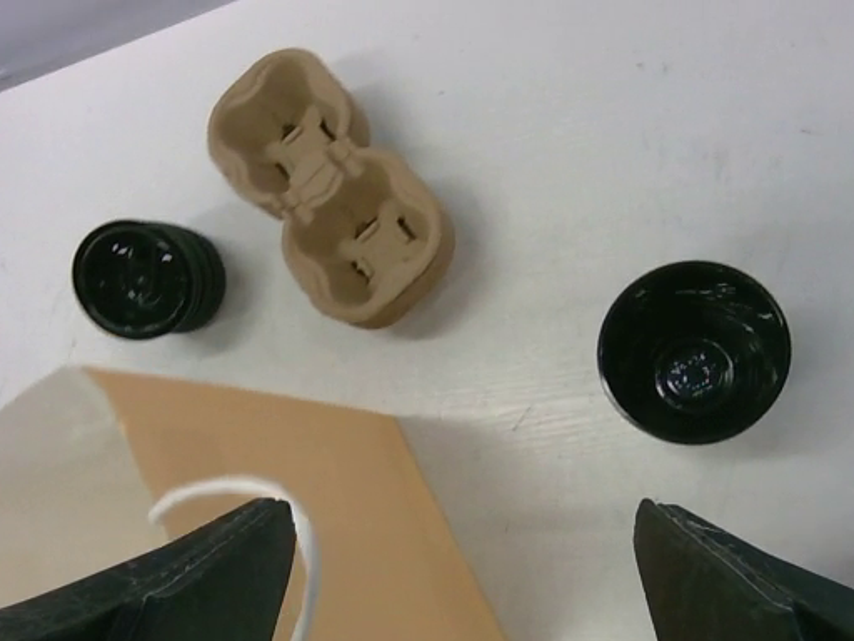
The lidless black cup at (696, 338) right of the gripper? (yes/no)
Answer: yes
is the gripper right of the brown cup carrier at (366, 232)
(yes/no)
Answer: yes
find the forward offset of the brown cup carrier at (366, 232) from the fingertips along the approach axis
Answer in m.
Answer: 0.322 m
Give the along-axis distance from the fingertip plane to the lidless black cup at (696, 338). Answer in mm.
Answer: 178 mm
